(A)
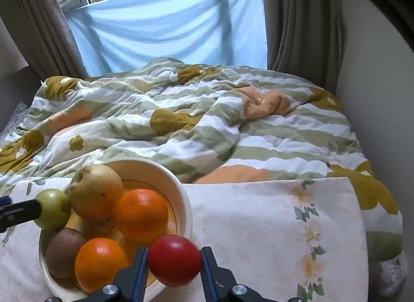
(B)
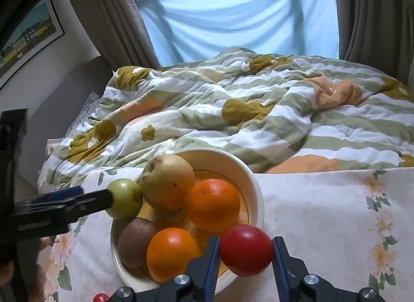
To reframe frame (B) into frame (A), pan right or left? right
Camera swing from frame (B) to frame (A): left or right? right
